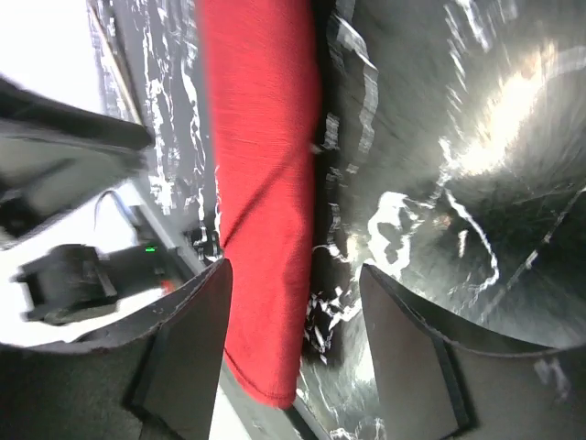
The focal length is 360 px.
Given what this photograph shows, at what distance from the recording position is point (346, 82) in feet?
0.542

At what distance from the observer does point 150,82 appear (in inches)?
14.21

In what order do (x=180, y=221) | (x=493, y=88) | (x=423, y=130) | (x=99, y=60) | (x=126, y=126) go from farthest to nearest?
(x=99, y=60)
(x=180, y=221)
(x=126, y=126)
(x=423, y=130)
(x=493, y=88)

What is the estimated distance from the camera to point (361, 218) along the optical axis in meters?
0.181

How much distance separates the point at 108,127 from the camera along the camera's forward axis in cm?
21.6

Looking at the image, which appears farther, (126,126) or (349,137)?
(126,126)

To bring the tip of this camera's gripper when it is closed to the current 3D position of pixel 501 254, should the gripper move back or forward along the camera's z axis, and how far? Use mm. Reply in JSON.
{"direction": "back", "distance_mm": 19}

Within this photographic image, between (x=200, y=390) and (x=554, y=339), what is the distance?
120mm

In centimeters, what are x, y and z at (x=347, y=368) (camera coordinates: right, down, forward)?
(3.2, 9.2, 22.7)

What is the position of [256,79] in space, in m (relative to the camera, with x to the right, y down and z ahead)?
(-0.019, -0.068, 0.167)

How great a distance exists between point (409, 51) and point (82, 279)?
40.9 cm

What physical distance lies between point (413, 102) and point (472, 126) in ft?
0.086

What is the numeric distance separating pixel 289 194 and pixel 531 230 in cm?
10.5

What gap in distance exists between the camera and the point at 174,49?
0.299m

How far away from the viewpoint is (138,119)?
424mm

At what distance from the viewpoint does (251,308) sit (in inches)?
9.27

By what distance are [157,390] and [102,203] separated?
698 mm

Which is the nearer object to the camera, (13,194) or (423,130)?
(423,130)

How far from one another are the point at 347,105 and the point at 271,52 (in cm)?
4.2

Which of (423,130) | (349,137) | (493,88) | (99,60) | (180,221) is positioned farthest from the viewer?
(99,60)

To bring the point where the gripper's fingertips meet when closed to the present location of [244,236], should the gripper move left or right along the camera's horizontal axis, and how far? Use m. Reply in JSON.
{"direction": "left", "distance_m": 0.030}

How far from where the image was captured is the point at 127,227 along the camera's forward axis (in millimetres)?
562

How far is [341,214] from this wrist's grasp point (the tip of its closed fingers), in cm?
5.6

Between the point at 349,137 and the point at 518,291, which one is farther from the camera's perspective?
the point at 349,137

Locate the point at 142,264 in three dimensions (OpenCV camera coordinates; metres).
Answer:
(-0.196, 0.051, 0.453)

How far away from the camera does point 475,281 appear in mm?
141

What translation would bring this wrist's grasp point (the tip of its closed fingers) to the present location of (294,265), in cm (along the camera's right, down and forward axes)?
(0.0, 0.4, 5.1)
